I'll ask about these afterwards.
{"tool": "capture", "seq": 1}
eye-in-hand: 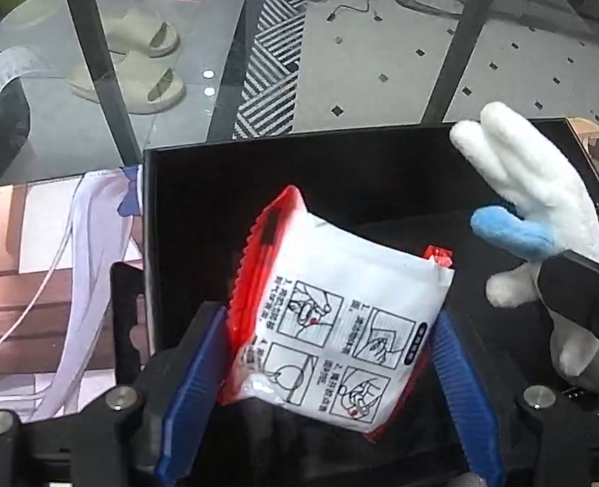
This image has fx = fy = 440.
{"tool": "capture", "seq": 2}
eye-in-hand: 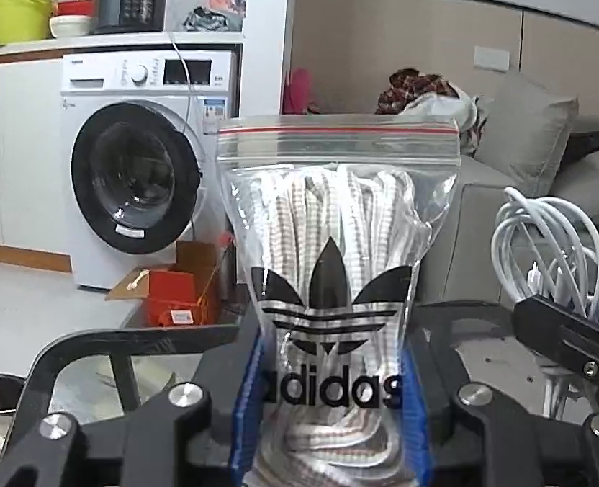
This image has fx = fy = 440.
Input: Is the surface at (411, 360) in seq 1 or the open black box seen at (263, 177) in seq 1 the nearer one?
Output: The surface at (411, 360) in seq 1
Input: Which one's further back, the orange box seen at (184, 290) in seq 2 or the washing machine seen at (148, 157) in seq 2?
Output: The washing machine
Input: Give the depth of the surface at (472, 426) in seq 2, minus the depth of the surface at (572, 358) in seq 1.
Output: -4.6cm
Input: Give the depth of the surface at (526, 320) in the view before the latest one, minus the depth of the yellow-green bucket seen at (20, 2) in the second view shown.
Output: -103.1cm
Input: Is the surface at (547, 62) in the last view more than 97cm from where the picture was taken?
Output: Yep
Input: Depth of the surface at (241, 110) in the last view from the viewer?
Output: 130.0cm
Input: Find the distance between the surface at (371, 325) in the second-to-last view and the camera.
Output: 10.7cm
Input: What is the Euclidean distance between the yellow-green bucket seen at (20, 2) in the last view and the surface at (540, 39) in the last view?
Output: 221.0cm
